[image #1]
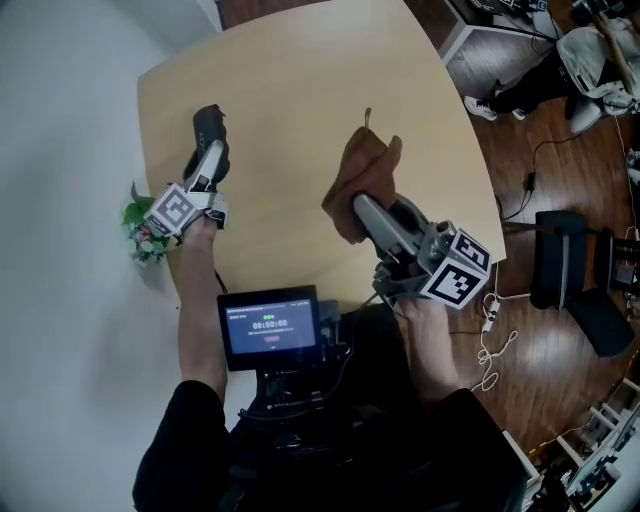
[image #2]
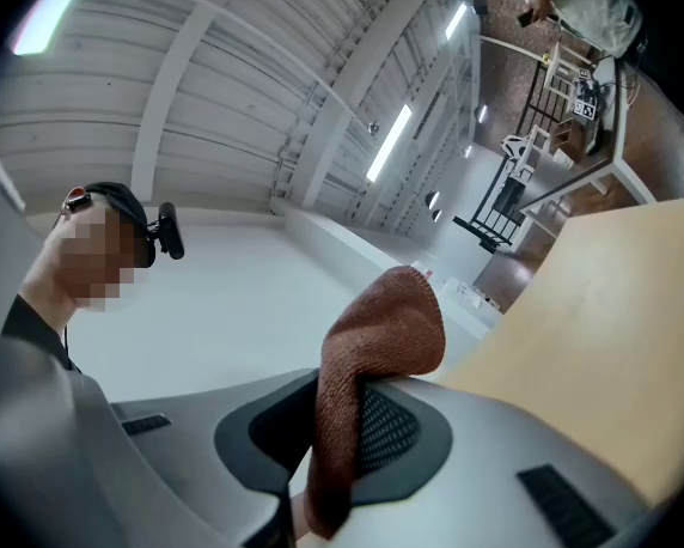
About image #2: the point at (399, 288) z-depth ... 10 centimeters.
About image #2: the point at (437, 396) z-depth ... 6 centimeters.
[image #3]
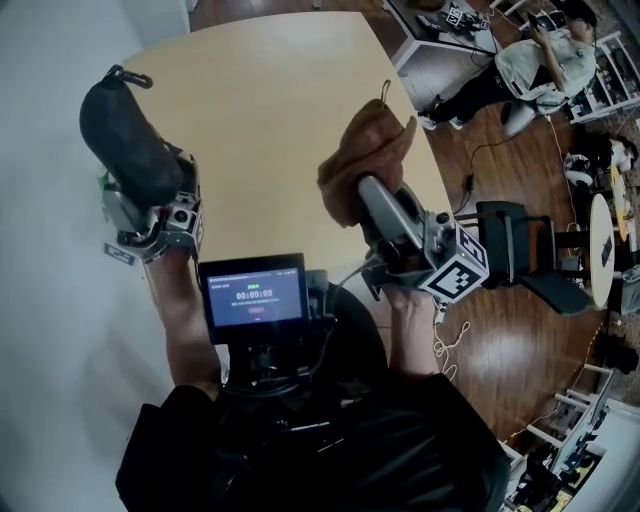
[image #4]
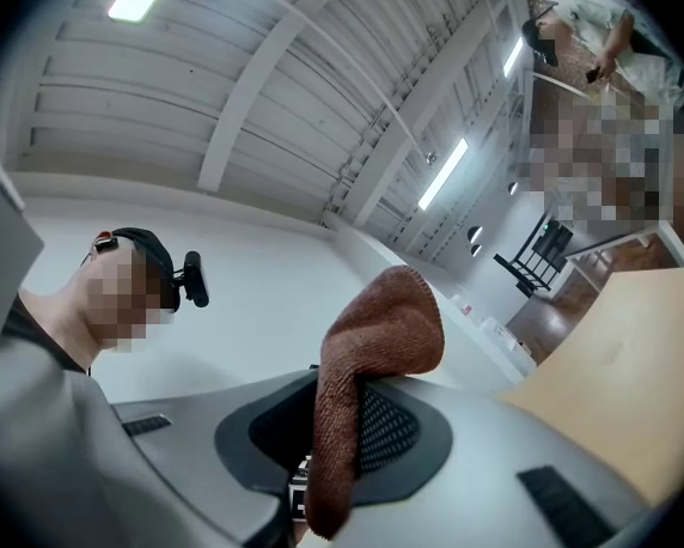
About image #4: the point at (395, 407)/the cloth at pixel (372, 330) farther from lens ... The cloth at pixel (372, 330).
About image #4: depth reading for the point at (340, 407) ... 7 centimeters.
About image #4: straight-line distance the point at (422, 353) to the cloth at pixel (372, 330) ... 3 centimeters.
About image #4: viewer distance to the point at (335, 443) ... 7 centimeters.
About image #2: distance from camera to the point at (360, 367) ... 8 centimeters.
